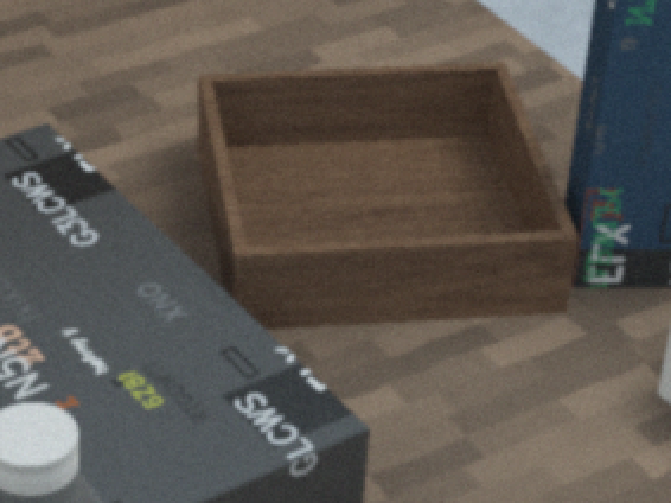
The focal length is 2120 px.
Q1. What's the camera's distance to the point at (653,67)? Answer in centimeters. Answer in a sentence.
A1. The estimated depth of the point at (653,67) from the camera is 91.9 centimeters.

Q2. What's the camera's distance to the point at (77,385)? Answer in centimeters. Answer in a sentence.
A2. The estimated depth of the point at (77,385) from the camera is 84.8 centimeters.

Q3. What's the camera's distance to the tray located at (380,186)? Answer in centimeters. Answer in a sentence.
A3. The estimated depth of the tray located at (380,186) from the camera is 104.2 centimeters.

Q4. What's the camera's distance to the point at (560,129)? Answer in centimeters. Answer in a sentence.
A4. The estimated depth of the point at (560,129) from the camera is 109.7 centimeters.

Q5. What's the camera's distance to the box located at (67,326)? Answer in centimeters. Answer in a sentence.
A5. The estimated depth of the box located at (67,326) from the camera is 87.7 centimeters.

